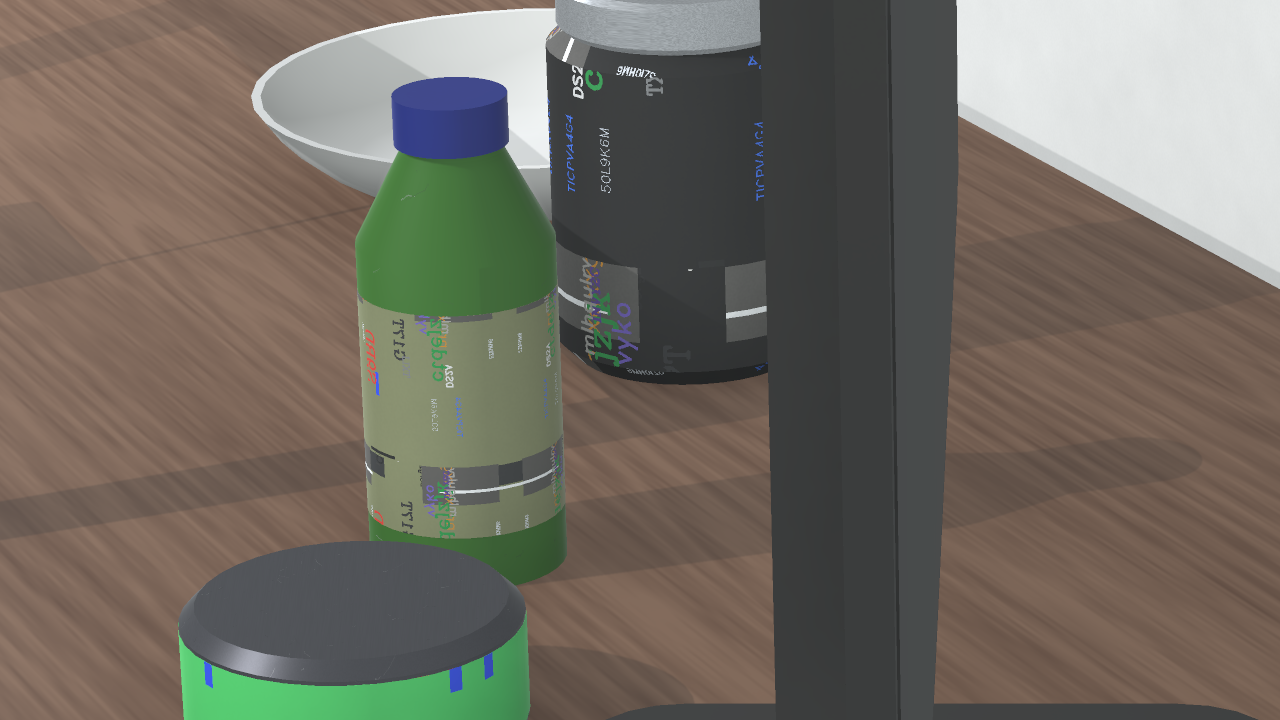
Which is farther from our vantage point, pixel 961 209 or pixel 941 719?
pixel 961 209

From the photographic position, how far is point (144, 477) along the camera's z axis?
1512 mm

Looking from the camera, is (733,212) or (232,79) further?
(232,79)

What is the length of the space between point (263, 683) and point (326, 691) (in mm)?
16

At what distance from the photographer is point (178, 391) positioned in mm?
1577

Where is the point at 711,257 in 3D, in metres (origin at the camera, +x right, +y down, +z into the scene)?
(0.020, -0.029, 1.551)

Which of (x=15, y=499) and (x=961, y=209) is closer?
(x=15, y=499)

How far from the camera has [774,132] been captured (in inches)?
44.64

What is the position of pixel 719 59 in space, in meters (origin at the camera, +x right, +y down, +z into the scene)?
(0.022, -0.085, 1.536)

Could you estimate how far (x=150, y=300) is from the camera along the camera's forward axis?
165.5 centimetres

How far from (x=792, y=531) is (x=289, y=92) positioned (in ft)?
2.074

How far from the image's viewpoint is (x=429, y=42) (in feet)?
5.956

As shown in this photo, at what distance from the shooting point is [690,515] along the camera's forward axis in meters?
1.472

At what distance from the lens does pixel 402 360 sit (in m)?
1.408

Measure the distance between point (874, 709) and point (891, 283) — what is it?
0.070m

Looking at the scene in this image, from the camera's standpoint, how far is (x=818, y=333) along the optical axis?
1148mm

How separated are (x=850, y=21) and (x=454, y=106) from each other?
564 millimetres

